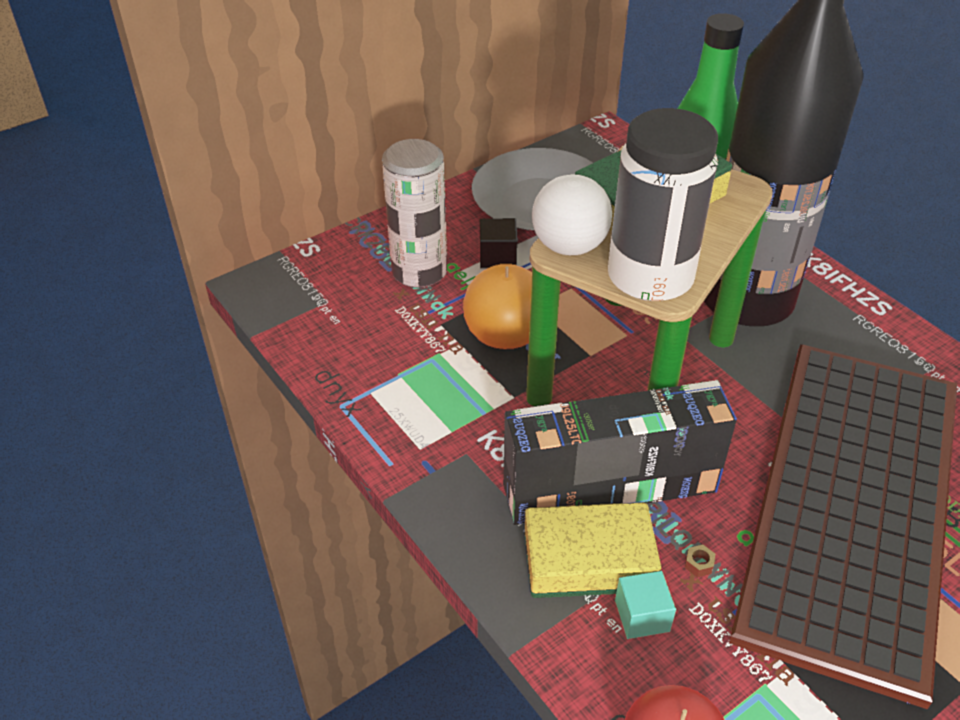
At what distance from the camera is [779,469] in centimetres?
78.0

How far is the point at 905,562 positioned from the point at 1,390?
191.7cm

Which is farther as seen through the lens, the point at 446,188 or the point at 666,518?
the point at 446,188

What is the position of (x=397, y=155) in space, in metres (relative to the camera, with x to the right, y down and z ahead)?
(-0.071, -0.176, 0.868)

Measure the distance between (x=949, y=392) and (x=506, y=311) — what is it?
37.3cm

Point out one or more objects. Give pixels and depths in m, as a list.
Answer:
- cube [498, 242]: 0.945 m
- can [415, 212]: 0.883 m

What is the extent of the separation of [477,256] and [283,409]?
1.004ft

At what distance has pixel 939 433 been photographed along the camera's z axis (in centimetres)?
80.1

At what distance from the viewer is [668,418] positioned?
72.0cm

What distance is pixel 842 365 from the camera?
2.802ft

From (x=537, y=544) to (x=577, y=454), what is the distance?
0.070m

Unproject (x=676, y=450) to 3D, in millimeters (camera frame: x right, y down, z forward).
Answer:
(143, 66, 733)

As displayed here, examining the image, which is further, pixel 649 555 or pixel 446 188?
pixel 446 188

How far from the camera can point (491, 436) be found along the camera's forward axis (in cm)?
82.2

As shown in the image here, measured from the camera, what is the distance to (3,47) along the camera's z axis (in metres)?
2.675

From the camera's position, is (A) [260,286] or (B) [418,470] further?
(A) [260,286]

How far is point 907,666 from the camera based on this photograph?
66.2cm

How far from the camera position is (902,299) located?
2311mm
